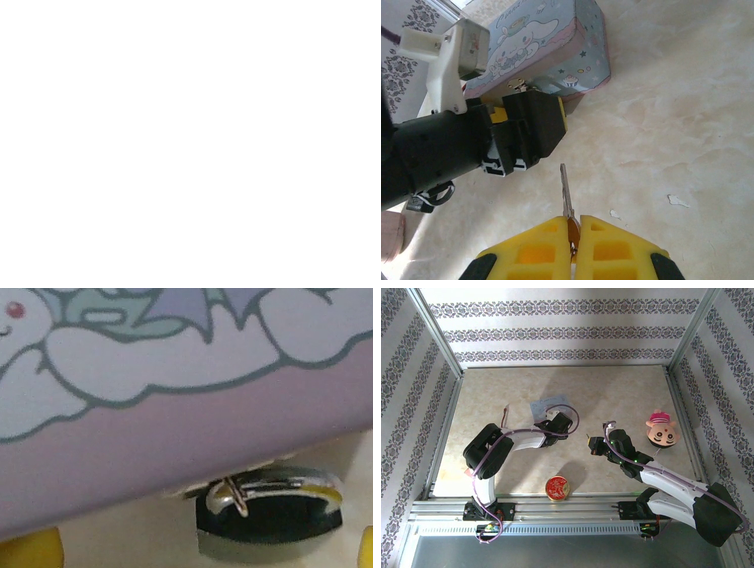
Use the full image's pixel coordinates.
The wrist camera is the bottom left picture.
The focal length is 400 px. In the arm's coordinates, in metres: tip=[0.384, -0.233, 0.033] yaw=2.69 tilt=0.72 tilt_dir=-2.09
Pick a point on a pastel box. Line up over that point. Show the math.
Pastel box: at (194, 305)
Spot straight below the gripper: (206, 538)
Error right in the picture ≈ -0.006 m
Error up in the picture ≈ 0.031 m
Picture right, in the arm's axes = (cos(yaw), sin(yaw)) = (cos(2.69), sin(2.69)) = (-0.900, 0.436)
Picture up, in the arm's axes = (-sin(yaw), cos(yaw)) = (-0.436, -0.900)
Move = error right · picture right + error up · picture up = -0.006 · (-0.900, 0.436) + 0.031 · (-0.436, -0.900) = (-0.008, -0.031) m
New position = tip + move = (0.384, -0.233) + (-0.008, -0.031) = (0.376, -0.264) m
Distance to move = √((-0.008)² + (-0.031)²) = 0.032 m
Lined up already (within 0.02 m)? 0.032 ≥ 0.02, so no
